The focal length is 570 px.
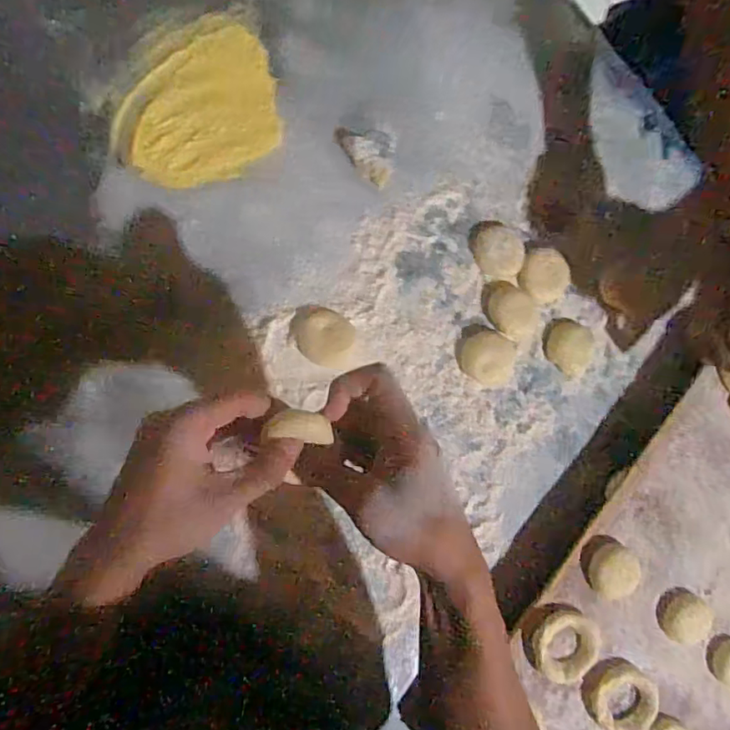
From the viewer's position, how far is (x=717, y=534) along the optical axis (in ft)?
1.84

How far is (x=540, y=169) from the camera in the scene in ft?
1.92

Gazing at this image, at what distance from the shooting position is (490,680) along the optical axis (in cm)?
34.0

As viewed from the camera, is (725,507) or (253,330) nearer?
(253,330)

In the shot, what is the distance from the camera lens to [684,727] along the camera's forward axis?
520mm

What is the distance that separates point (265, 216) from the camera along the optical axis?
0.51 m

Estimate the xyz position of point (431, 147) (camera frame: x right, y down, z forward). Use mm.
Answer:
(62, -200, 555)

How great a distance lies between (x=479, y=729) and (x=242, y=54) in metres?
0.54

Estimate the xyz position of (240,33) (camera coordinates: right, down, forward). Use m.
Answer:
(-0.104, -0.273, 0.499)

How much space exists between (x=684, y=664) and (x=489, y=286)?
1.347 feet

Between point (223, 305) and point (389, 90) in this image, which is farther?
point (389, 90)

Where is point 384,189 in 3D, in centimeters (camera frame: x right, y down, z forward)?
(1.7, -15.7, 53.4)

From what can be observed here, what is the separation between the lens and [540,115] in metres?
0.57

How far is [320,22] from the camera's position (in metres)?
0.53

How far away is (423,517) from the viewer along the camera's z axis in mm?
330

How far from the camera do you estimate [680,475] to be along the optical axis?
0.56m

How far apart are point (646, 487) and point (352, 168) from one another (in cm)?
40.8

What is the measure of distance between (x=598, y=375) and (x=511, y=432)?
11.3 cm

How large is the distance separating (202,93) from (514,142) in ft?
0.95

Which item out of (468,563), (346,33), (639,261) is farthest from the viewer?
(639,261)

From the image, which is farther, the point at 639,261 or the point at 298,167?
the point at 639,261

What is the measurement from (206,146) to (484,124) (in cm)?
26.2

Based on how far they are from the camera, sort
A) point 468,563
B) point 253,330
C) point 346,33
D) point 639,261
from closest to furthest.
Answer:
point 468,563
point 253,330
point 346,33
point 639,261
